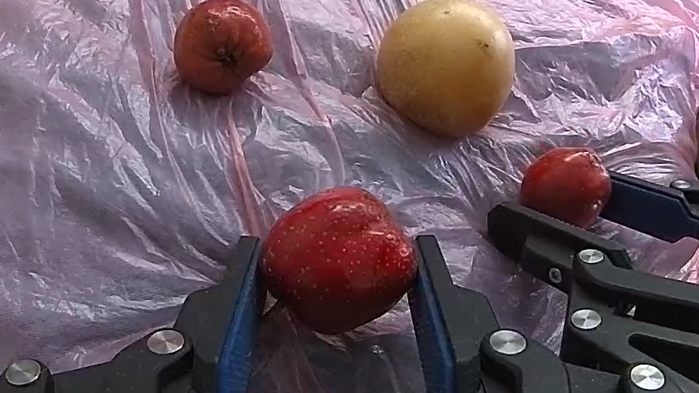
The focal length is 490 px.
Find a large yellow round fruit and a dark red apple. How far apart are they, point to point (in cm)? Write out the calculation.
Large yellow round fruit: at (446, 58), depth ≈ 15.7 cm
Dark red apple: at (222, 40), depth ≈ 14.5 cm
Gap across the image ≈ 7.2 cm
Depth gap = 15.7 − 14.5 = 1.2 cm
Straight-line distance = √(gap across the image² + depth gap²) = √(7.2² + 1.2²) = 7.3 cm
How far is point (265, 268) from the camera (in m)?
0.107
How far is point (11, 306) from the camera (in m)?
0.095
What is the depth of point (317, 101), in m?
0.164
